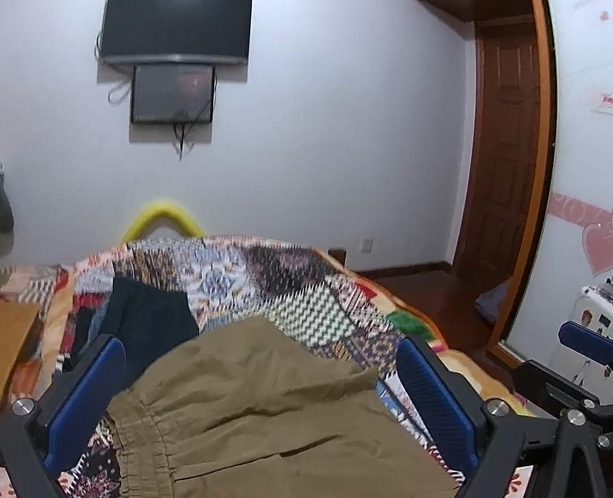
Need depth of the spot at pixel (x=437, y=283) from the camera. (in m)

2.30 m

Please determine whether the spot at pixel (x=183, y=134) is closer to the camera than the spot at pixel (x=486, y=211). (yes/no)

yes

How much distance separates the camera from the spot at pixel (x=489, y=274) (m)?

2.13 m

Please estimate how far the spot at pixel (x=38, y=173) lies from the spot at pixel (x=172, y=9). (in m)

1.06 m

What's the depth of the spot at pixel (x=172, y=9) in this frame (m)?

1.15 m

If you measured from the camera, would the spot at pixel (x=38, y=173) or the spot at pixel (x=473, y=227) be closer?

the spot at pixel (x=38, y=173)

